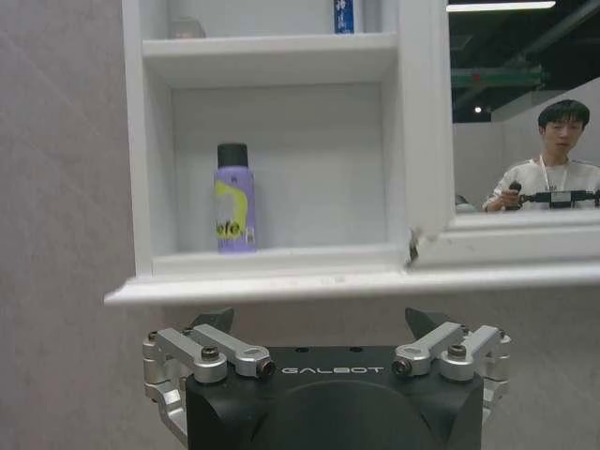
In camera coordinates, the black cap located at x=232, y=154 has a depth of 38.9 cm.
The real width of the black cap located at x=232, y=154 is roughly 3.1 cm.
